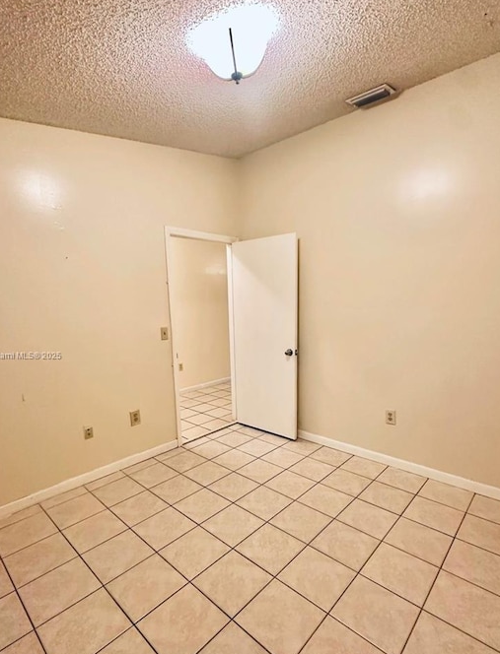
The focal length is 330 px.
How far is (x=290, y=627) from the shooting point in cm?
129

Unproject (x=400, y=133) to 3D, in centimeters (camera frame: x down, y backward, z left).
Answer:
(-135, -248, -106)

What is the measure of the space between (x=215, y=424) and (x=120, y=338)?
1538 millimetres

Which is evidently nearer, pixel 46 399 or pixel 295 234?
pixel 46 399

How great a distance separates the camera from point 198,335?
5235 millimetres

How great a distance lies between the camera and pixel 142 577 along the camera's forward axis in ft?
5.20

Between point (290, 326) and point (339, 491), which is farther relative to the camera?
point (290, 326)

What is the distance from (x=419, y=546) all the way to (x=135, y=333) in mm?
2508

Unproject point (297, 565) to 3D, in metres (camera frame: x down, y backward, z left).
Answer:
(1.25, -1.62, -0.24)

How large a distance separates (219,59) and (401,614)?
9.06ft

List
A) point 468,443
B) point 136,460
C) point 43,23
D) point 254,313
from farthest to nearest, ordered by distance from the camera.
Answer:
point 254,313, point 136,460, point 468,443, point 43,23

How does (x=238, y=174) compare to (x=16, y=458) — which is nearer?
(x=16, y=458)

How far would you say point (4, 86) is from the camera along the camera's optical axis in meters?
2.03

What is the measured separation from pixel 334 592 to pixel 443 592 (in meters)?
0.50

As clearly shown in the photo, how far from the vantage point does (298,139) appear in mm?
3078

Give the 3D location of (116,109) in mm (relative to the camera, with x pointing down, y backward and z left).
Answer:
(-1460, -2408, 908)

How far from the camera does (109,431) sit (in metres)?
2.70

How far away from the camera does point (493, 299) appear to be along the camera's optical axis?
6.98ft

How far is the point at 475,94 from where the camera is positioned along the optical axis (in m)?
2.17

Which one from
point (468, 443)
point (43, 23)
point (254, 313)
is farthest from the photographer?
point (254, 313)

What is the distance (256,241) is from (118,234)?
49.9 inches

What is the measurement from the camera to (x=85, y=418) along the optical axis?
2.57m

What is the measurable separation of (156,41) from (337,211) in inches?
65.0
